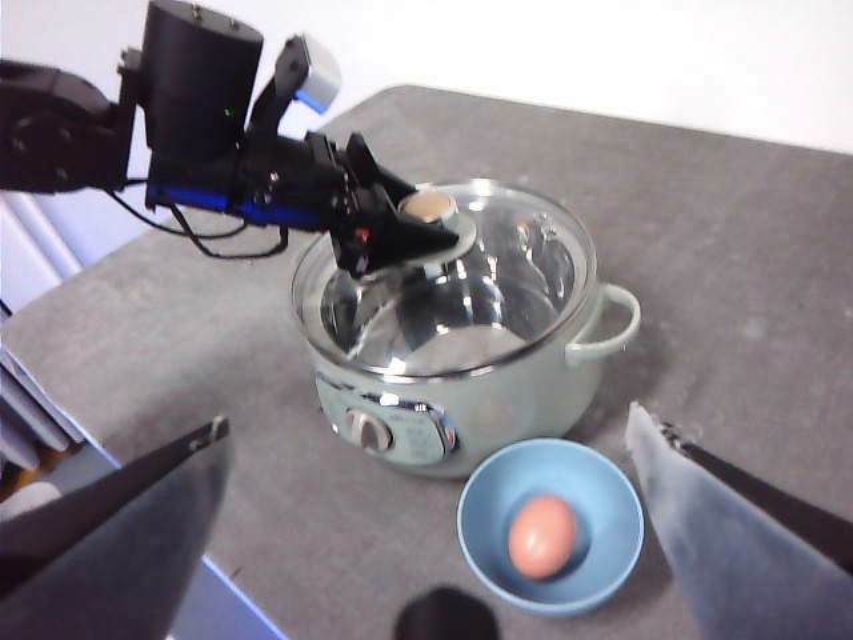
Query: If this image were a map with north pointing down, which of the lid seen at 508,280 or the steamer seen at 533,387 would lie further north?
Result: the steamer
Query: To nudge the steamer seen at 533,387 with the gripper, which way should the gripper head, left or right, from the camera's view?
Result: right
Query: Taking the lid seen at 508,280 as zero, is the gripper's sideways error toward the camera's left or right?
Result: left
